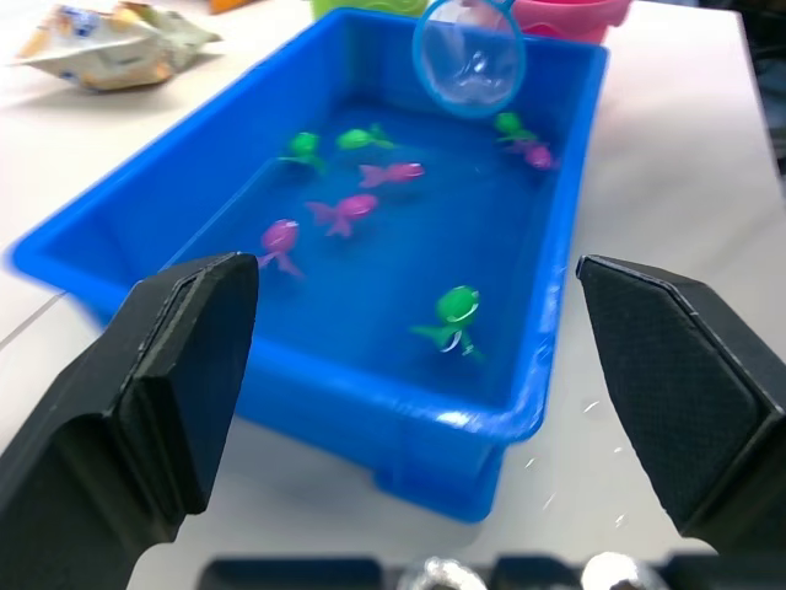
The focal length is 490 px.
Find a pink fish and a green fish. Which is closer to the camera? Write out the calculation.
Pink fish: at (359, 205), depth: about 28.9 cm
Green fish: at (356, 138), depth: about 33.5 cm
Compare the depths: 28.9 < 33.5
Closer: pink fish
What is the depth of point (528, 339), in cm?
15.8
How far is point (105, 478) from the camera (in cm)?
5.7
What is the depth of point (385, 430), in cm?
15.6
